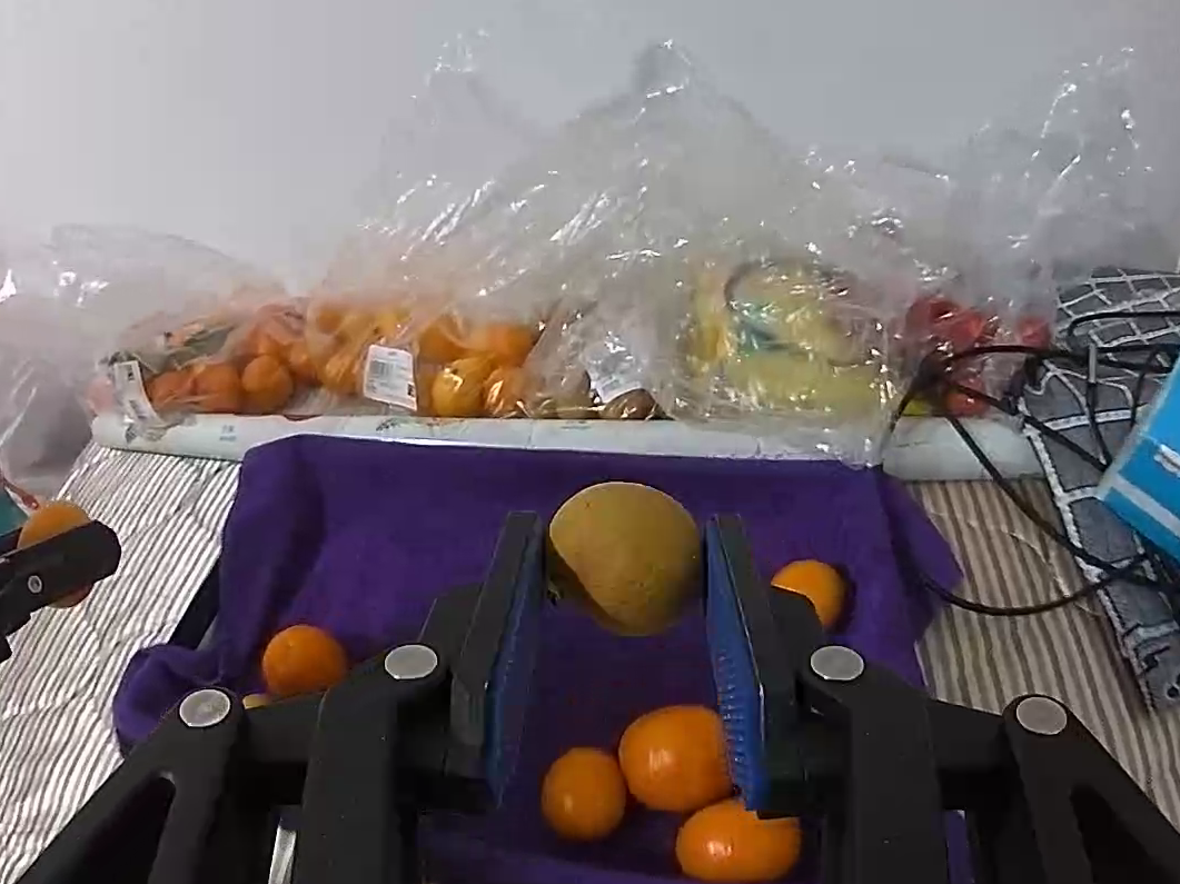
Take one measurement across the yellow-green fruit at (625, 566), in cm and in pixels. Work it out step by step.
Physical span ≈ 2.6 cm
Edges: (625, 483), (625, 633)
Apparent span = 633 − 483 = 150 px
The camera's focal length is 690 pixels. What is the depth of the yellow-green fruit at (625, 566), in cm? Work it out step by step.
Distance = focal length × physical span ÷ apparent span = 690 × 2.6 ÷ 150 = 12.0 cm
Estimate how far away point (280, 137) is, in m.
0.453
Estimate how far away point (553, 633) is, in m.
0.297
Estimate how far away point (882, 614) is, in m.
0.249
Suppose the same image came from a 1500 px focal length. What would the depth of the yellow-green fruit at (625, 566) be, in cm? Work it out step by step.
Distance = focal length × physical span ÷ apparent span = 1500 × 2.6 ÷ 150 = 26.0 cm
